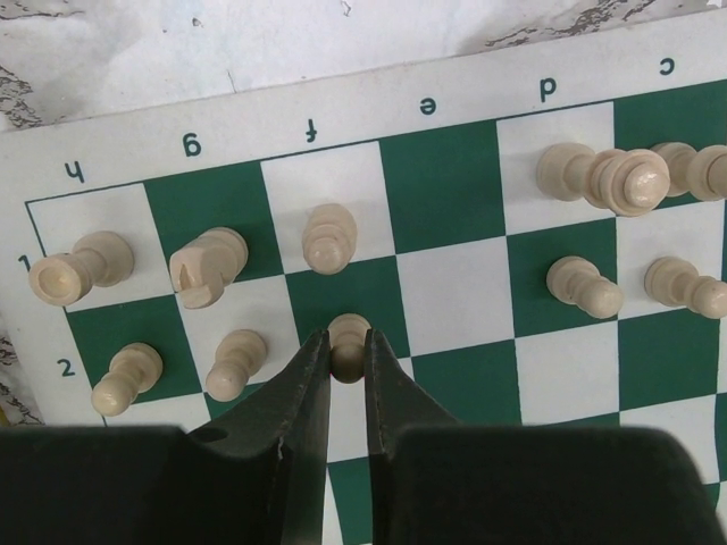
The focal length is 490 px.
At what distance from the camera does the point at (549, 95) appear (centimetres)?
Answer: 15.0
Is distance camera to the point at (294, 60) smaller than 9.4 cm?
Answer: No
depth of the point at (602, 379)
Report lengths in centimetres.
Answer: 17.6
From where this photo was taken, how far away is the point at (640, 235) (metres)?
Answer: 0.162
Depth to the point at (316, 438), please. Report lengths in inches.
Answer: 3.7
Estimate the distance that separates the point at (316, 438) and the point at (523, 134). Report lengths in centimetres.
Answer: 11.2
